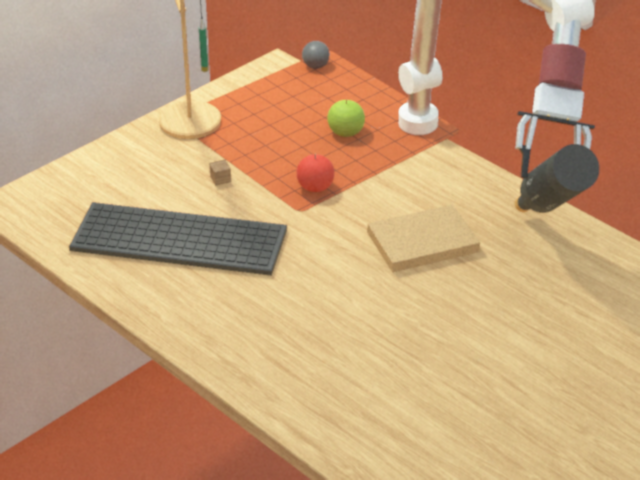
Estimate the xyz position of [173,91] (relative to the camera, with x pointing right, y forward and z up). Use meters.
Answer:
(-0.324, 3.264, 0.329)

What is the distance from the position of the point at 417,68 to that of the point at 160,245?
59.9cm

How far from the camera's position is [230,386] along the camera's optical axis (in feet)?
7.489

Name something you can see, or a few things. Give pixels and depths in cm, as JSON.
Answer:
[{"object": "block", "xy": [220, 172], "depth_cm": 268.1}, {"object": "keyboard", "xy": [180, 238], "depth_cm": 254.6}]

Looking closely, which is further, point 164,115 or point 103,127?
point 103,127

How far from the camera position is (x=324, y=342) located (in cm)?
236.1

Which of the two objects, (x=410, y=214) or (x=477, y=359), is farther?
(x=410, y=214)

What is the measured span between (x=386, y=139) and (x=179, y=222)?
46.6 centimetres

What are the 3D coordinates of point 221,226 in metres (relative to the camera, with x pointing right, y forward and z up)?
(-0.172, 2.572, 0.024)

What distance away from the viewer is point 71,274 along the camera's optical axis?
8.191 feet

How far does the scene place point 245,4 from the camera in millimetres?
5033

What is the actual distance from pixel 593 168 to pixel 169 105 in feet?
3.109

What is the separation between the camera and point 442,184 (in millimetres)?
2697

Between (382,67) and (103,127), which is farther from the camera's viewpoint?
(382,67)

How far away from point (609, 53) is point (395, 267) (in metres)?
2.508

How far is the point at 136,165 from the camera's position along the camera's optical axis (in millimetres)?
2746

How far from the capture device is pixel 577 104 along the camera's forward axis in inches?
97.55

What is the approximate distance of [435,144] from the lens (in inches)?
110.10
